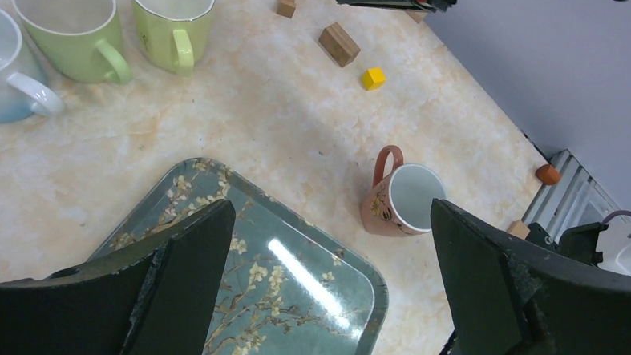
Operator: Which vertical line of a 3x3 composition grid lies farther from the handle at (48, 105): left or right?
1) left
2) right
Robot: 2
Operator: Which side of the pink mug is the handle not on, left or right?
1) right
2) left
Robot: 1
